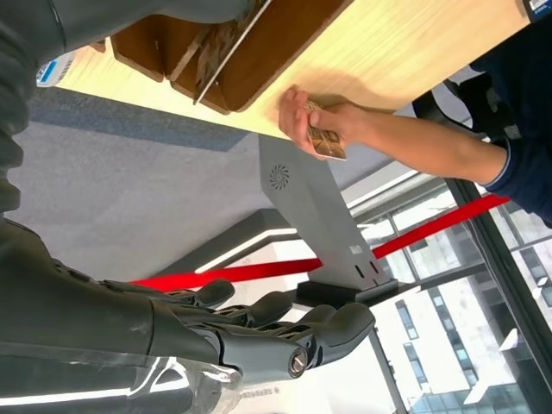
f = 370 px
camera-nearest of point x=262, y=287 and point x=511, y=181:
point x=511, y=181
point x=109, y=189 z-depth:
219 cm
distance point x=519, y=315 to point x=490, y=247:
57 cm
